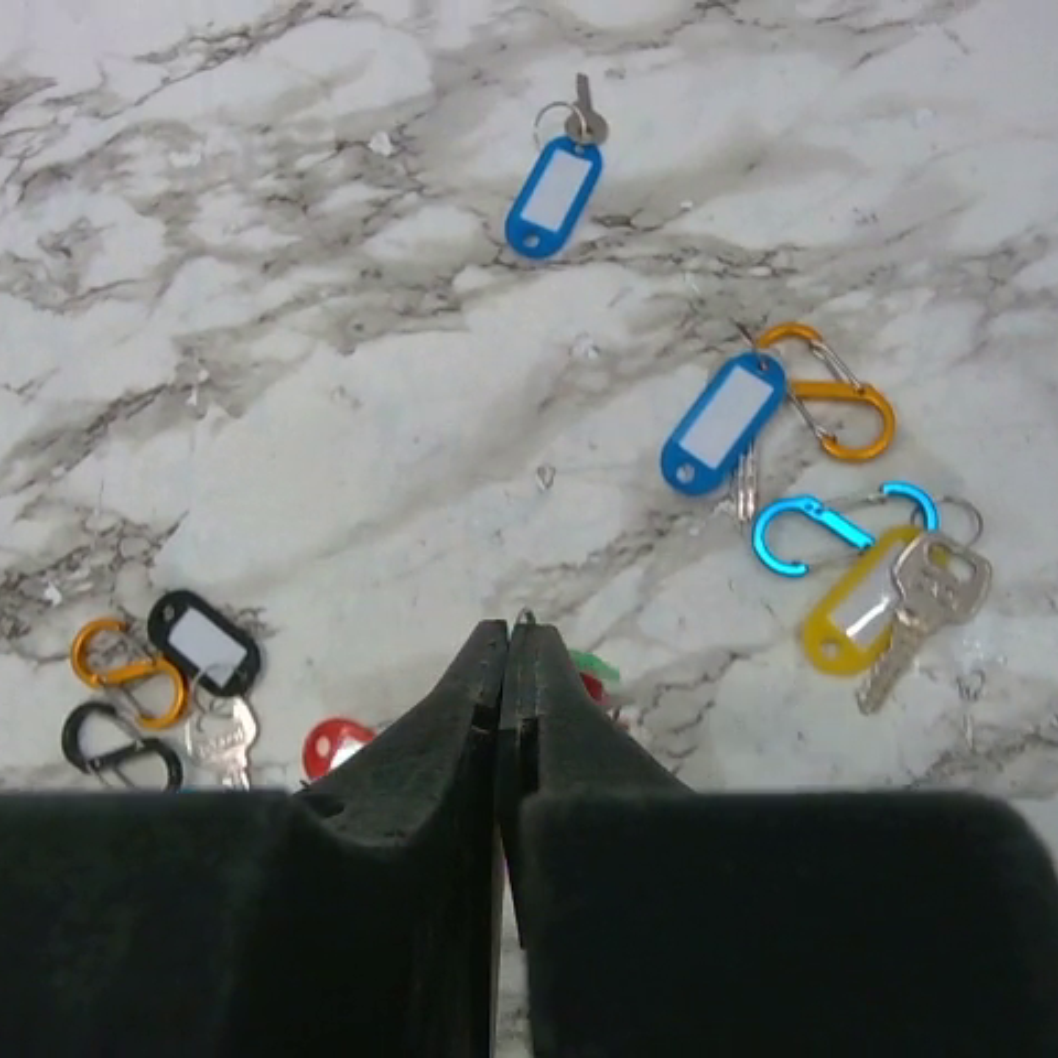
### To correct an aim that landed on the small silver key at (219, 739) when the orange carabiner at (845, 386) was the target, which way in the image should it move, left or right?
right

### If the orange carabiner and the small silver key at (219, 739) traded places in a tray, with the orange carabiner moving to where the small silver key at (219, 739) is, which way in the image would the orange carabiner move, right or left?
left

